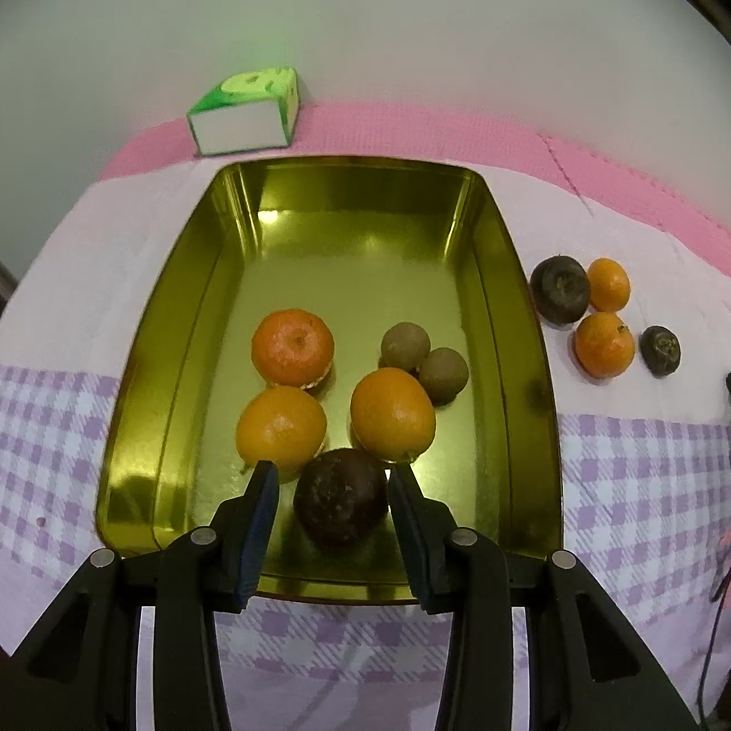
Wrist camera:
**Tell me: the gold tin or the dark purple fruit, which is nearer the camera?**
the dark purple fruit

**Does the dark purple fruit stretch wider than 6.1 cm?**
no

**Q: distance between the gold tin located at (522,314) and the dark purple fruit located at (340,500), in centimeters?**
about 11.5 cm

